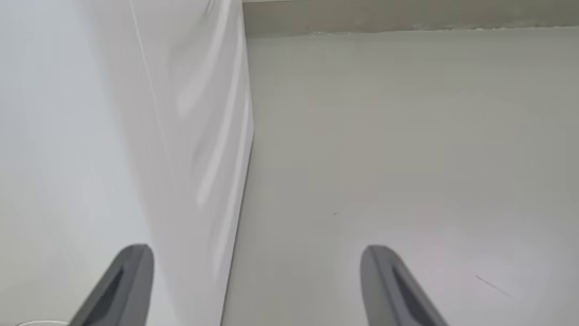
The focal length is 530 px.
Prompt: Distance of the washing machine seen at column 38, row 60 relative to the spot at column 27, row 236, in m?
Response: 0.139 m.

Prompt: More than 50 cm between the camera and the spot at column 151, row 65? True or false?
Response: False.

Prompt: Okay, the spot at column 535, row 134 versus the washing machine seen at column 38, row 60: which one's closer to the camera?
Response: The washing machine seen at column 38, row 60.

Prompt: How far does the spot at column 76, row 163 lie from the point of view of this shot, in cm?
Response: 29.4 cm.

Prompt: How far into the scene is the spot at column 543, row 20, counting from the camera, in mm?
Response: 1063 mm.

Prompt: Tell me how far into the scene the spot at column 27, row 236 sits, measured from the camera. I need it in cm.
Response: 33.6 cm.

